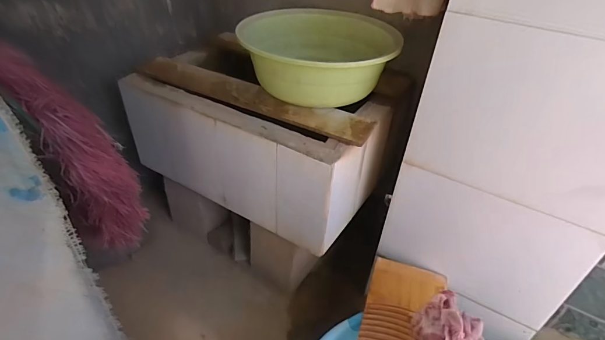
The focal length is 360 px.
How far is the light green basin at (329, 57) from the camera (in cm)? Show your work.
Endpoints: (236, 36), (403, 37)
Physical span ≈ 36.3 cm
Span in the image = √((403 − 236)² + (37 − 36)²) = 167 px
Distance from the camera = focal length × physical span / span in the image = 360 × 36.3 / 167 = 78.3 cm
